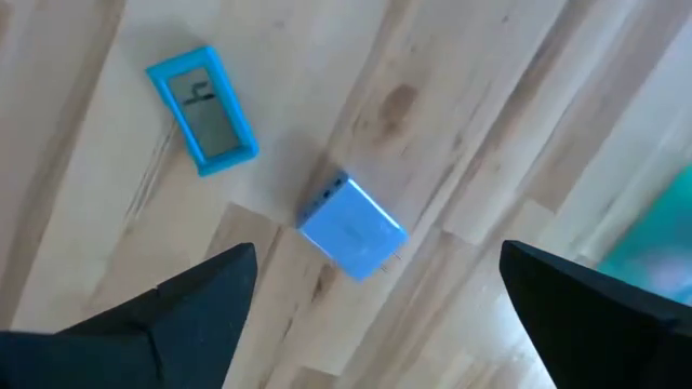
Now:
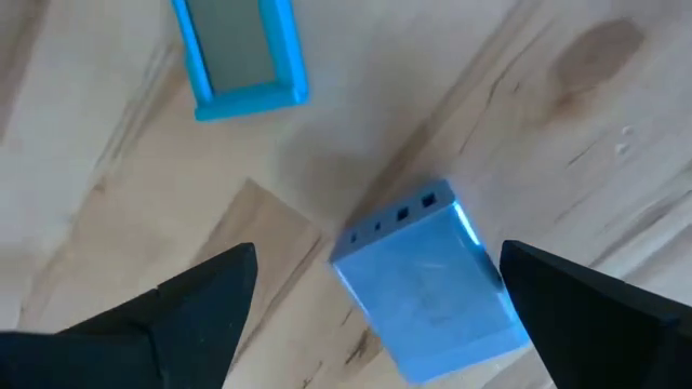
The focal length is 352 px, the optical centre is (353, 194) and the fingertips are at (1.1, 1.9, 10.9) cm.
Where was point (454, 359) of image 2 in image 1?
[374, 260]
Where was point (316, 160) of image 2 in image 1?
[269, 181]
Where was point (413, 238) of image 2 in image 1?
[336, 204]
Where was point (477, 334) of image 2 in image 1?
[381, 242]
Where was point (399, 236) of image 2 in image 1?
[329, 203]
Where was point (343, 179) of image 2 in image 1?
[286, 189]
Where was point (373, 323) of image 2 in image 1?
[326, 258]
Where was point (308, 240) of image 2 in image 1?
[273, 230]
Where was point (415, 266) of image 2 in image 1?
[342, 217]
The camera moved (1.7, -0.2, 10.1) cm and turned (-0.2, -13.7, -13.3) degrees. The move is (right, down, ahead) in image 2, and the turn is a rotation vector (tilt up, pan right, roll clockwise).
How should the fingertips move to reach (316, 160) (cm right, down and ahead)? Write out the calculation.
Same point in image 1: (269, 181)
Lens distortion: small
Corrected for the turn = (269, 181) rotated by (0.2, 13.7, 13.3) degrees = (359, 171)
Disparity in x = 359 - 316 = 43 px
Pixels from centre = 359 - 353 = 6 px
Depth = (focal length * move right - pixels from centre * move ahead) / disparity = (352 * 1.7 - 6 * 10.1) / 43 = (598.4 - 60.6) / 43 = 537.8 / 43 = 12.5 cm
Right of the camera = (x - centre x) * depth / focal length = (316 - 353) * 12.5 / 352 = -1.3 cm
Down from the camera = (y - centre y) * depth / focal length = (160 - 194) * 12.5 / 352 = -1.2 cm
From the fingertips = (right, down, depth) - fingertips = (-1.3, -1.2, 12.5) - (1.1, 1.9, 10.9) = (-2.4, -3.1, 1.6) cm
Between the fingers? no
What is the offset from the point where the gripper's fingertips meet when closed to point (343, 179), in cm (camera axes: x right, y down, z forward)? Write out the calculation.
Same point in image 1: (286, 189)
Lens distortion: small
Corrected for the turn = (286, 189) rotated by (0.2, 13.7, 13.3) degrees = (373, 182)
Disparity in x = 373 - 343 = 30 px
Pixels from centre = 373 - 353 = 20 px
Depth = (focal length * move right - pixels from centre * move ahead) / disparity = (352 * 1.7 - 20 * 10.1) / 30 = (598.4 - 202) / 30 = 396.4 / 30 = 13.2 cm
Right of the camera = (x - centre x) * depth / focal length = (343 - 353) * 13.2 / 352 = -0.4 cm
Down from the camera = (y - centre y) * depth / focal length = (179 - 194) * 13.2 / 352 = -0.6 cm
From the fingertips = (right, down, depth) - fingertips = (-0.4, -0.6, 13.2) - (1.1, 1.9, 10.9) = (-1.5, -2.5, 2.3) cm
Between the fingers? no
